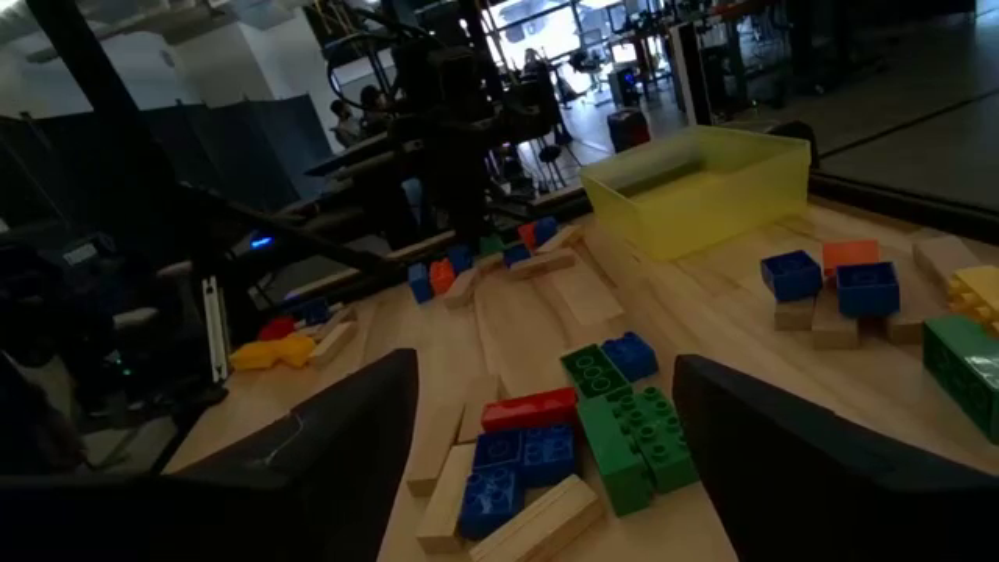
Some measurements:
**Where is the small blue brick at 792,272 relative to the long wooden block at 556,517 in the image, left or right?
[1] right
[2] left**
1

**In terms of the image's left and right, which way does the small blue brick at 792,272 go to reach the plain wooden block at 428,455?
[1] right
[2] left**
2

**The plain wooden block at 428,455 stays where it is. Does the small blue brick at 792,272 need to move up or down in the image to get there?
[1] up
[2] down**
2

**Looking from the small blue brick at 792,272 in the image, is the long wooden block at 556,517 up or down?
[1] up
[2] down**
2

